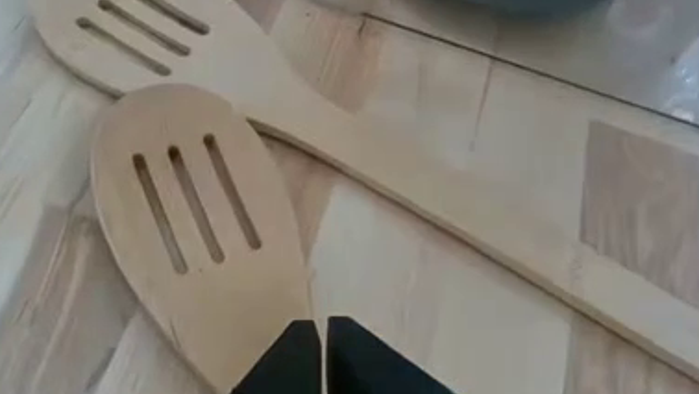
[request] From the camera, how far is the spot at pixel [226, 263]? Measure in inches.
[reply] 7.2 inches
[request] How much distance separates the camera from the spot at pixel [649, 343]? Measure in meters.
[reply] 0.201 meters
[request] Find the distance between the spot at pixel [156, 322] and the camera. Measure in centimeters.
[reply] 16.5 centimeters
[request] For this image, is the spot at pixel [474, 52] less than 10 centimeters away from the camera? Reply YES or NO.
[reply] NO
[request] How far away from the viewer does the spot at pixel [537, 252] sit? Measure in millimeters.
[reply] 210 millimeters
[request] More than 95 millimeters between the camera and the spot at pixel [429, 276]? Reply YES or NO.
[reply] YES
